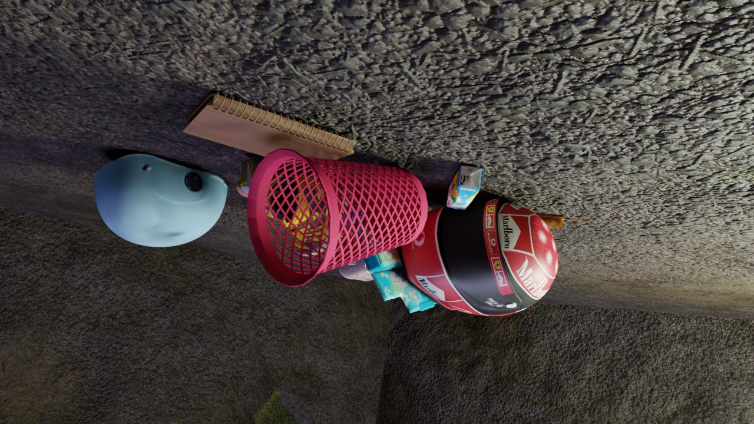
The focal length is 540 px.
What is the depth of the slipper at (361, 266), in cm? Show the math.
Opposite edges: (341, 276), (398, 255)
Actual span across the view ≈ 13.9 cm
Span in pixels = √((398 − 341)² + (276 − 255)²) = 61 px
Distance from the camera = focal length × actual span / span in pixels = 540 × 13.9 / 61 = 123.0 cm
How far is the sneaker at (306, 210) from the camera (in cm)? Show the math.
Opposite edges: (301, 160), (301, 258)
Actual span across the view ≈ 17.2 cm
Span in pixels = 258 − 160 = 98 px
Distance from the camera = focal length × actual span / span in pixels = 540 × 17.2 / 98 = 94.8 cm
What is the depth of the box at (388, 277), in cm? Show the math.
Opposite edges: (356, 262), (432, 307)
Actual span across the view ≈ 16.2 cm
Span in pixels = √((432 − 356)² + (307 − 262)²) = 88 px
Distance from the camera = focal length × actual span / span in pixels = 540 × 16.2 / 88 = 99.4 cm
